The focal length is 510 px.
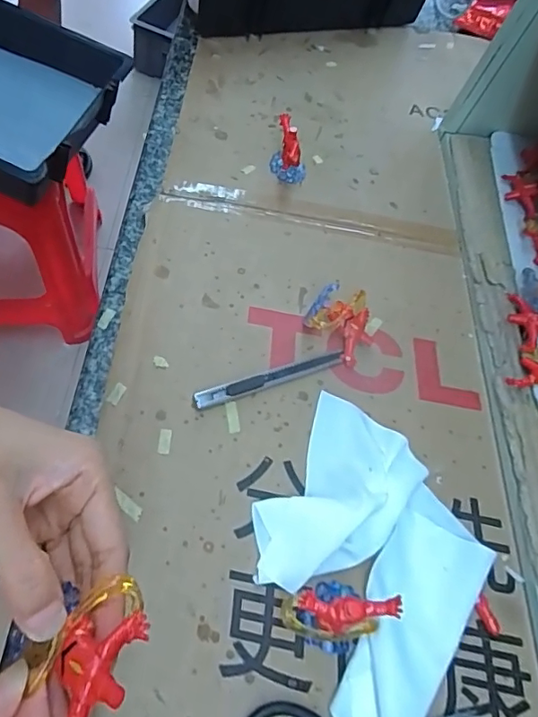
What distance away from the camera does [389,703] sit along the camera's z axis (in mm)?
337

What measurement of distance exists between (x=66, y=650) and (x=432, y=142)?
526mm

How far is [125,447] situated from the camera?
1.147 feet

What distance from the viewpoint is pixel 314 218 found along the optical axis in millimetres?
457

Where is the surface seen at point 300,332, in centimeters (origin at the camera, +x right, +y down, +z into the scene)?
(2.0, -2.7, 41.3)

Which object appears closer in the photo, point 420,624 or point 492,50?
point 420,624

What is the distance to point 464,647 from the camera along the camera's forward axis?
14.21 inches

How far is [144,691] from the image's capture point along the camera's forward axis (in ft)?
1.008

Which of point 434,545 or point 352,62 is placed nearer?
point 434,545

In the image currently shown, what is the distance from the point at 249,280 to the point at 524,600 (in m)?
0.262

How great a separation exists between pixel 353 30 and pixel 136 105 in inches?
47.29

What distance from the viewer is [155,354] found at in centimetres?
37.6

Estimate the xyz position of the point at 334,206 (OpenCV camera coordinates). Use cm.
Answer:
(5.6, -14.4, 46.7)

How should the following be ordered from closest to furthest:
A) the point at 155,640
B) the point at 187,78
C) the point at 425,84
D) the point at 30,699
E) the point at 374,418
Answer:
the point at 30,699 < the point at 155,640 < the point at 374,418 < the point at 187,78 < the point at 425,84

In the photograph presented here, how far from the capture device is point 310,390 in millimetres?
396

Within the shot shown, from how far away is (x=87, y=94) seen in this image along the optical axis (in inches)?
31.55

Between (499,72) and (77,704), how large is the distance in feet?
1.786

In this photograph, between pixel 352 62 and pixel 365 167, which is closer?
pixel 365 167

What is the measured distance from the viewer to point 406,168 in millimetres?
512

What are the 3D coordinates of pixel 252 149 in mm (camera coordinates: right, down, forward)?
(-17, -208, 476)

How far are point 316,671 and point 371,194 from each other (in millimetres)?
366

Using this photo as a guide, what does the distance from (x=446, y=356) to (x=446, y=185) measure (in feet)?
0.596

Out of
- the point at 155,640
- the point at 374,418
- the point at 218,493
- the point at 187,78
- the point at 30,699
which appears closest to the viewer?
the point at 30,699
